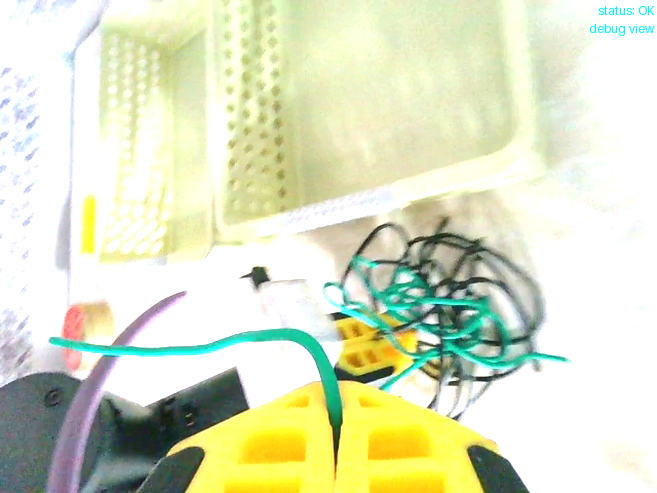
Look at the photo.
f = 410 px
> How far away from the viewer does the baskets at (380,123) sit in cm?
The range from the camera to the baskets at (380,123) is 29.9 centimeters.
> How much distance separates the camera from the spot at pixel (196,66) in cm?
Measured from the camera, the spot at pixel (196,66) is 46.5 centimeters away.
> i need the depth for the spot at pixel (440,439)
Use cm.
The depth of the spot at pixel (440,439) is 6.6 centimeters.
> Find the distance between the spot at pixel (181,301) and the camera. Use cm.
The spot at pixel (181,301) is at a depth of 17.9 centimeters.
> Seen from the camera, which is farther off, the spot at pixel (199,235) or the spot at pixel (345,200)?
Comparing the spot at pixel (345,200) and the spot at pixel (199,235), the more distant object is the spot at pixel (199,235).
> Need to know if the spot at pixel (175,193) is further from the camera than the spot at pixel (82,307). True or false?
false
